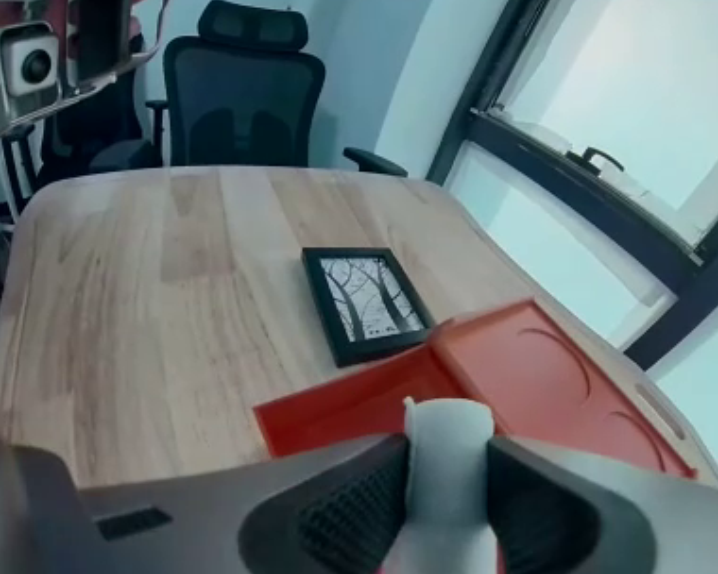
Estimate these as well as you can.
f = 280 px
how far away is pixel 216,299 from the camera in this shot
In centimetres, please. 26.9
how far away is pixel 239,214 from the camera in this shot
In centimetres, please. 37.6
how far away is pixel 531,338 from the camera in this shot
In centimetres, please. 21.4
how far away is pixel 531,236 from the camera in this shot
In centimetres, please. 77.4
